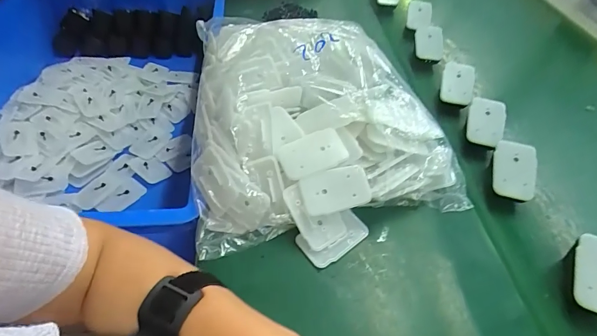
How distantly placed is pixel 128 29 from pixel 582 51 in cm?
90.2

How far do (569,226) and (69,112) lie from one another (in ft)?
2.324

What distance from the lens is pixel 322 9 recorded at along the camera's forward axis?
642mm

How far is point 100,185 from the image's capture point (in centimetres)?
54.2

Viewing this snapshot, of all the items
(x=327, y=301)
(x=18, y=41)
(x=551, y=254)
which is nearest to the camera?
(x=327, y=301)

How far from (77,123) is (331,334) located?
0.519 metres

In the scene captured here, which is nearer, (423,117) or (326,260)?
(326,260)

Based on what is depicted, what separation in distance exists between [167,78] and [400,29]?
44.7 cm

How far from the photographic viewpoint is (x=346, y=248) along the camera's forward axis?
1.172 ft

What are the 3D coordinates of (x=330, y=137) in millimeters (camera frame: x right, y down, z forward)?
(33, -32, 372)

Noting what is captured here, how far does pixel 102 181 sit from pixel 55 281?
34.9cm

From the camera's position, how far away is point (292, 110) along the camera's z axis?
430 mm

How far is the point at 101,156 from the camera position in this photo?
56.5cm

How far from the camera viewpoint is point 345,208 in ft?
1.174

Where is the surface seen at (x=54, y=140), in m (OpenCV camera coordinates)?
(-0.372, -0.042, 0.548)

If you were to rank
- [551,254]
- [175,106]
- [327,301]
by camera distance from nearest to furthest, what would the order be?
[327,301]
[551,254]
[175,106]

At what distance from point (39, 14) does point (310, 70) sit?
65.2cm

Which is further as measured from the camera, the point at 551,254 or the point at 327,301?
the point at 551,254

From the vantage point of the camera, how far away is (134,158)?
57.6 centimetres

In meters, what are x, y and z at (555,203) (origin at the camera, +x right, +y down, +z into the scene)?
(0.285, 0.039, 0.398)

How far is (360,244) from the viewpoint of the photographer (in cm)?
36.0

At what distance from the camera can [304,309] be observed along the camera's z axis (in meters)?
0.319

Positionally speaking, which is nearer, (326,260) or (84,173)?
(326,260)
